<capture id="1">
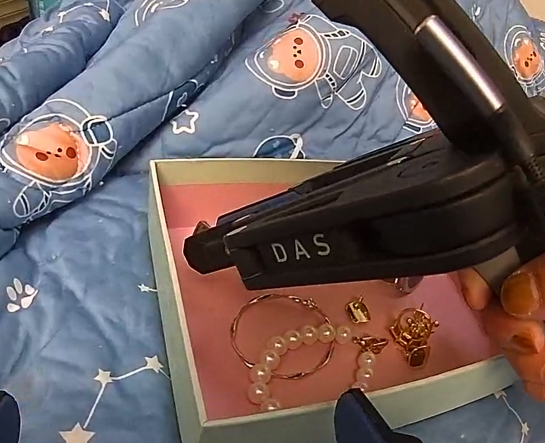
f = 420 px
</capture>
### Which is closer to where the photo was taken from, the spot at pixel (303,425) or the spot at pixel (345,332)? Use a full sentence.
Comparing how far the spot at pixel (303,425) and the spot at pixel (345,332) are from the camera, the nearer is the spot at pixel (303,425).

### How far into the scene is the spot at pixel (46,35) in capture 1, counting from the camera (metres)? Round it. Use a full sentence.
Seen from the camera, the spot at pixel (46,35) in capture 1 lies at a depth of 0.26 m.

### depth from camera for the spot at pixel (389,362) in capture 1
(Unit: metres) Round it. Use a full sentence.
The spot at pixel (389,362) in capture 1 is at a depth of 0.20 m.

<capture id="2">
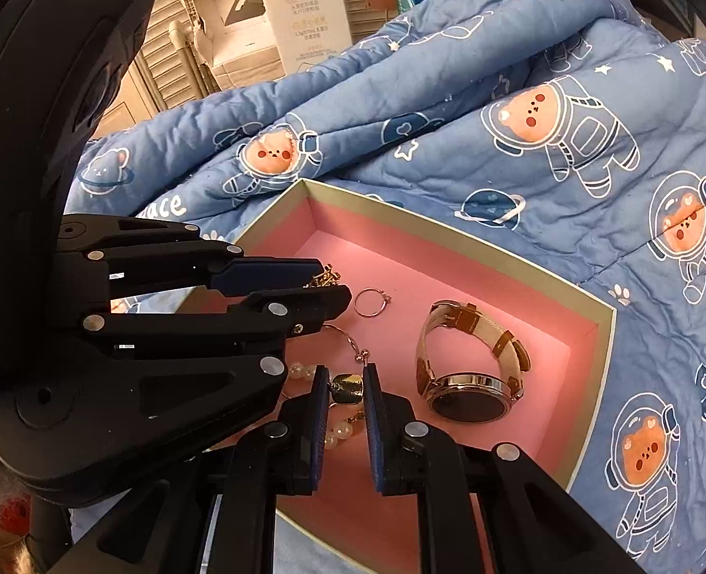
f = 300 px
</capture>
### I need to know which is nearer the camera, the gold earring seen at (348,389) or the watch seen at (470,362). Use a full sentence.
Of the two, the gold earring seen at (348,389) and the watch seen at (470,362), the one nearest the camera is the gold earring.

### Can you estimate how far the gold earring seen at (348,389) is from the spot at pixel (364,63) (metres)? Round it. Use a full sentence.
distance from the spot at pixel (364,63) to the gold earring seen at (348,389) is roughly 0.28 m

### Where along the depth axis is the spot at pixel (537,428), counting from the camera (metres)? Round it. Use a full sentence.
Looking through the camera, the spot at pixel (537,428) is about 0.12 m away.

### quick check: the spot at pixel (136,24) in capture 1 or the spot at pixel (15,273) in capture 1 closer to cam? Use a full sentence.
Between the spot at pixel (15,273) in capture 1 and the spot at pixel (136,24) in capture 1, the nearer to the camera turns out to be the spot at pixel (15,273) in capture 1.

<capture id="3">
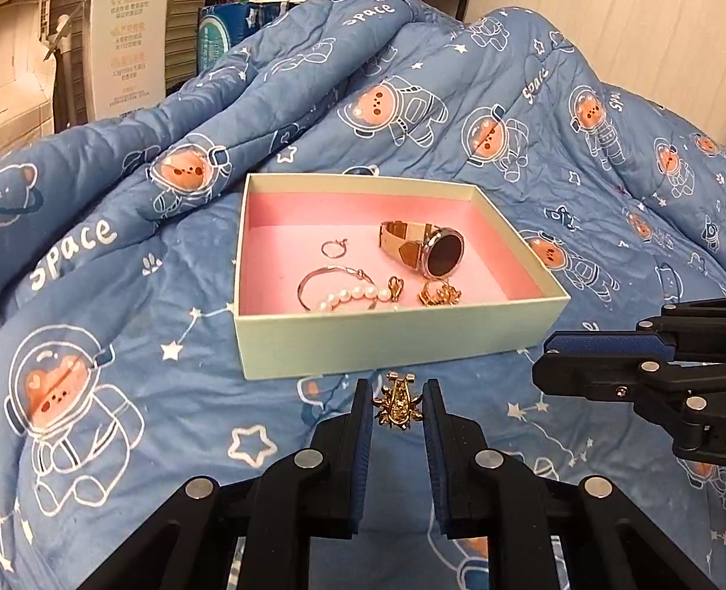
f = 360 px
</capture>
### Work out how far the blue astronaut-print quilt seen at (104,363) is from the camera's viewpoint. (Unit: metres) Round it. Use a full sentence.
Along the camera's viewing axis, the blue astronaut-print quilt seen at (104,363) is 0.16 m out.

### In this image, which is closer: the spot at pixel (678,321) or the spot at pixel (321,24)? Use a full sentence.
Between the spot at pixel (678,321) and the spot at pixel (321,24), the one more in the foreground is the spot at pixel (678,321).

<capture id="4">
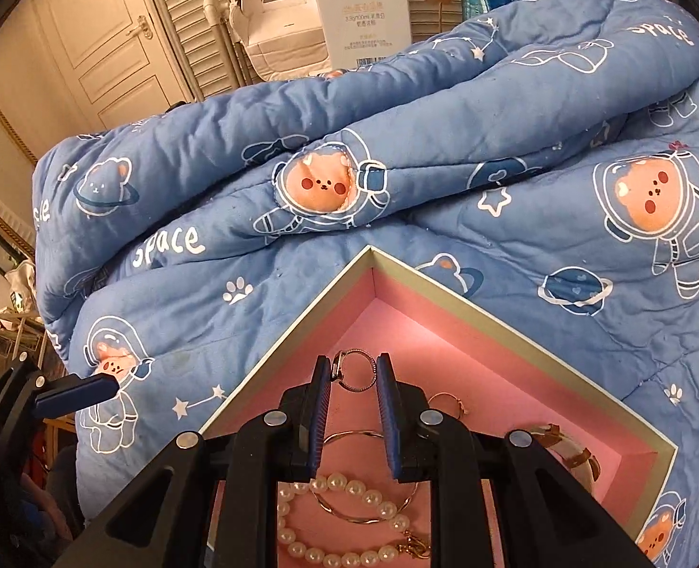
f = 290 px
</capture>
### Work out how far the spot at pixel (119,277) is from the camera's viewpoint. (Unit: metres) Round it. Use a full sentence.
From where the picture was taken, the spot at pixel (119,277) is about 0.19 m away.

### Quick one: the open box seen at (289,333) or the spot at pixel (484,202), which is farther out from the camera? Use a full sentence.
Measured from the camera, the farther of the spot at pixel (484,202) and the open box seen at (289,333) is the spot at pixel (484,202).

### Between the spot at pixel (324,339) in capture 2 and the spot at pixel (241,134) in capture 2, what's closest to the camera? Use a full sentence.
Weighing the spot at pixel (324,339) in capture 2 against the spot at pixel (241,134) in capture 2 for camera distance, the nearer is the spot at pixel (324,339) in capture 2.

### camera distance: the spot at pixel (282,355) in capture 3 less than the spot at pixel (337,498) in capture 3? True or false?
False.

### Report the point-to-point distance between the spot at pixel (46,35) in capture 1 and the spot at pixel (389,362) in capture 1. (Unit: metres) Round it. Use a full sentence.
The straight-line distance between the spot at pixel (46,35) in capture 1 and the spot at pixel (389,362) in capture 1 is 0.32 m.

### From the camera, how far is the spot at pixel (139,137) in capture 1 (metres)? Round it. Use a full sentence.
The distance between the lens and the spot at pixel (139,137) in capture 1 is 0.26 m.

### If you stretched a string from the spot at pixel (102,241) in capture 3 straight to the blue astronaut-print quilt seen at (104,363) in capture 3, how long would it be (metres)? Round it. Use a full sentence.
The segment joining the spot at pixel (102,241) in capture 3 and the blue astronaut-print quilt seen at (104,363) in capture 3 has a length of 0.09 m.

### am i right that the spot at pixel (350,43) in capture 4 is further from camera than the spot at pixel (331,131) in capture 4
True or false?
True.

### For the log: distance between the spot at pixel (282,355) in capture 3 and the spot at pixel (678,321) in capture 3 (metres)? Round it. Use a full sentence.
The spot at pixel (678,321) in capture 3 lies at a distance from the spot at pixel (282,355) in capture 3 of about 0.19 m.

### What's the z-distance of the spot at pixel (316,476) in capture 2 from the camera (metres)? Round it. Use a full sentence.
The spot at pixel (316,476) in capture 2 sits 0.07 m from the camera.

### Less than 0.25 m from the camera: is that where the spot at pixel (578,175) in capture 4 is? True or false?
True.

